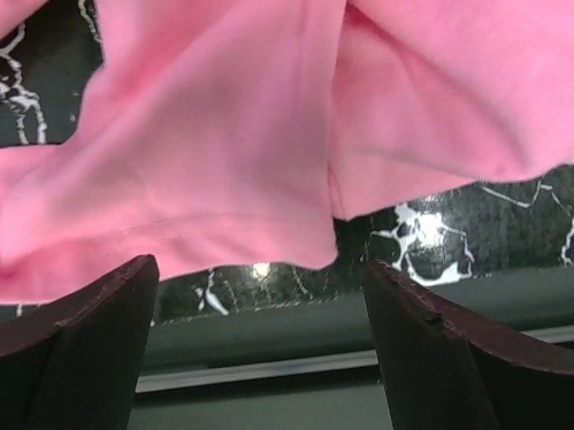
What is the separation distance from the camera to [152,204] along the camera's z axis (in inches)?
6.03

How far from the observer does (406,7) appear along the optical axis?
110 mm

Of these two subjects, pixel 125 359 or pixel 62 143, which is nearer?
pixel 125 359

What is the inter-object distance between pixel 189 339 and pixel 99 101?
106 millimetres

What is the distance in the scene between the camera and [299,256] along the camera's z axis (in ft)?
0.53

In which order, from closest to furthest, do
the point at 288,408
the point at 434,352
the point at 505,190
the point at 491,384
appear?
the point at 491,384, the point at 434,352, the point at 505,190, the point at 288,408

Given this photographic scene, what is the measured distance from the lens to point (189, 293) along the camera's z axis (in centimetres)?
18.3

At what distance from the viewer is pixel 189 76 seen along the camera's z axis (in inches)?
4.45

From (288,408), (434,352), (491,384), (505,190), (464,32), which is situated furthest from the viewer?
(288,408)

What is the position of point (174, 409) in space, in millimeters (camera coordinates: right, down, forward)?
(-53, 91, 206)

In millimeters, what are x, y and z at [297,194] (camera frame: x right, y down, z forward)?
(3, -6, 143)

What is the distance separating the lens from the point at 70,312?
94 millimetres

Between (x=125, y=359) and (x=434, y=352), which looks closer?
(x=434, y=352)

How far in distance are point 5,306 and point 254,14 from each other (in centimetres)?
17.1

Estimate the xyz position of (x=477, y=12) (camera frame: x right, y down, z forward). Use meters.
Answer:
(0.047, -0.050, 0.113)

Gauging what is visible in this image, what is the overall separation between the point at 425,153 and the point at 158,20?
0.08m

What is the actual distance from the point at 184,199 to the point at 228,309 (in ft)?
0.19

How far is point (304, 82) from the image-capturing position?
116 millimetres

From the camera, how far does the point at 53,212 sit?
151mm

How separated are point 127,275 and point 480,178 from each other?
0.352 feet

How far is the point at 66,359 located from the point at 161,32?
0.265 feet

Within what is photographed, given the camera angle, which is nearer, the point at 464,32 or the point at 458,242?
the point at 464,32

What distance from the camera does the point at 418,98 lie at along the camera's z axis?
12.4cm
